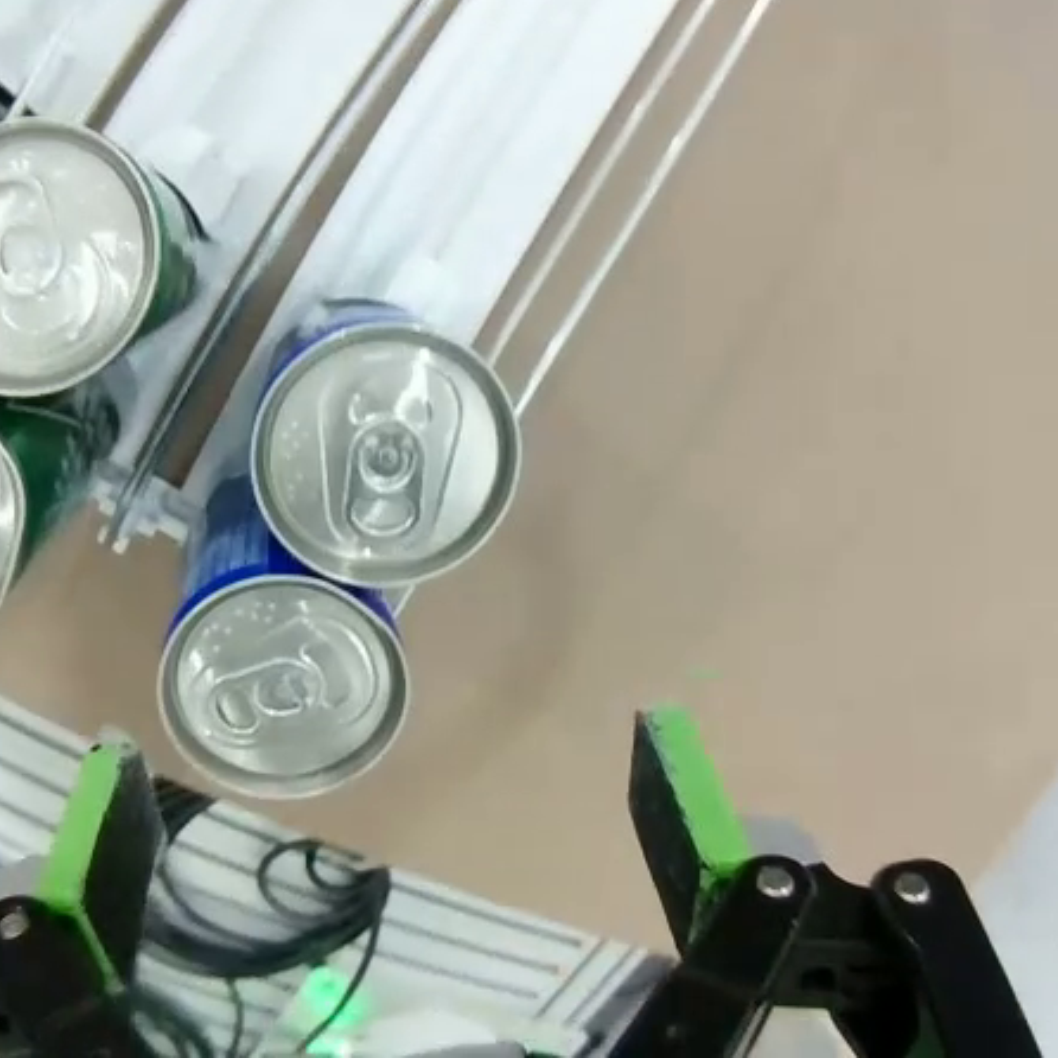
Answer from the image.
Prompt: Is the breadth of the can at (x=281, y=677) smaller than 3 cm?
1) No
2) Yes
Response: 1)

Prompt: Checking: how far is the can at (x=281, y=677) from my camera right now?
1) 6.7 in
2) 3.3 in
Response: 1)

